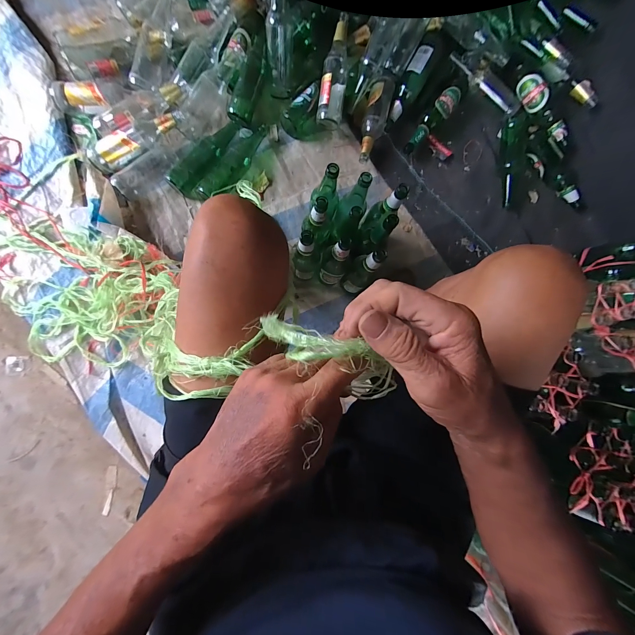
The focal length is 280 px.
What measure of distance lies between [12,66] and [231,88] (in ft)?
2.066

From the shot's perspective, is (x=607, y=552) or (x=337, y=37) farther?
(x=337, y=37)

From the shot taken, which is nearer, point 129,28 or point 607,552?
point 607,552

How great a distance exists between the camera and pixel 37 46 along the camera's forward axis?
2.669 feet

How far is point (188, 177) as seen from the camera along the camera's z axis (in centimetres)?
80.2

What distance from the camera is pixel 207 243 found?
260 millimetres

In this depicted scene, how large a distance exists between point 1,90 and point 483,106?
4.927 feet

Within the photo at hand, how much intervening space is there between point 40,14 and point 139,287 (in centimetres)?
99.8

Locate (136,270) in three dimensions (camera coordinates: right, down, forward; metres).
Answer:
(-0.408, -0.106, 0.625)

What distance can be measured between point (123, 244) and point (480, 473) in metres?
0.830

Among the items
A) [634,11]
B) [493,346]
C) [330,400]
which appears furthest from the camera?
[634,11]

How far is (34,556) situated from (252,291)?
1037 millimetres

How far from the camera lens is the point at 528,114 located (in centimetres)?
90.9

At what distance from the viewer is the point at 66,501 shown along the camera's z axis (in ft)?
2.414

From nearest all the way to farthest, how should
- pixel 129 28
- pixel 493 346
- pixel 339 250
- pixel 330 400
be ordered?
1. pixel 330 400
2. pixel 493 346
3. pixel 339 250
4. pixel 129 28

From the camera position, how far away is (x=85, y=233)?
71.9 cm

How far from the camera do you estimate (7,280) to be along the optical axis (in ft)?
2.407

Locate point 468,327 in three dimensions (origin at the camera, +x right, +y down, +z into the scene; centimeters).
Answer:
(10.0, 0.7, 18.4)

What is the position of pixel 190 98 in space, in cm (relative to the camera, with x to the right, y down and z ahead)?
(-36.7, -63.1, 80.1)

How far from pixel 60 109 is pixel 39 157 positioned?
0.149 metres

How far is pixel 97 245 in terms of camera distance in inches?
27.63

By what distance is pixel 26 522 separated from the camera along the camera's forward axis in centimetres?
72.5

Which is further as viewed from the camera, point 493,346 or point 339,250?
point 339,250
